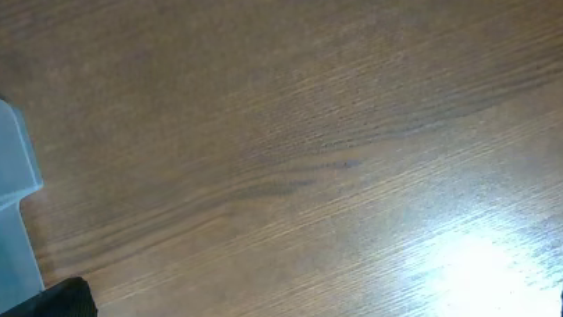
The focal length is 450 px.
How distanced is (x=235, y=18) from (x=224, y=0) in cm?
1.5

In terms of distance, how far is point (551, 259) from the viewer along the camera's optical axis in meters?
0.347

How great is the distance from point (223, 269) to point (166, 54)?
0.161m

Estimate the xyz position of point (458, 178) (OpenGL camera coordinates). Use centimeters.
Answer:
(13.6, -1.5, -33.9)

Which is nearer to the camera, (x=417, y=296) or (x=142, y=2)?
(x=142, y=2)

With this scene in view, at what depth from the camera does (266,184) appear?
1.098 ft

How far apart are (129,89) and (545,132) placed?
0.315m

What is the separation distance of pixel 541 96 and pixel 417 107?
100 mm

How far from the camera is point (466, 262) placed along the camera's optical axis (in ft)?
1.132

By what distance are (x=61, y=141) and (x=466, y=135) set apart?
0.296 m

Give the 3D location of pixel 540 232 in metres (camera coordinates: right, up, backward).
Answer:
(0.204, -0.059, -0.345)

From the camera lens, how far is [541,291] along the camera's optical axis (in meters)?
0.349

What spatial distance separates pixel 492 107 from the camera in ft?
1.098

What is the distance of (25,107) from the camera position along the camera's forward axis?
0.325 m

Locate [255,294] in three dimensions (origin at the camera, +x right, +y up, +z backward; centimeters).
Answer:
(-1.9, -10.1, -34.2)

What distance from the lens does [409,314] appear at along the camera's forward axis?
0.347 metres

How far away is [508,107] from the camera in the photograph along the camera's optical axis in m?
0.335

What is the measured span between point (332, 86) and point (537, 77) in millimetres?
160

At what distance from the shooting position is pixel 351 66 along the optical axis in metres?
0.329
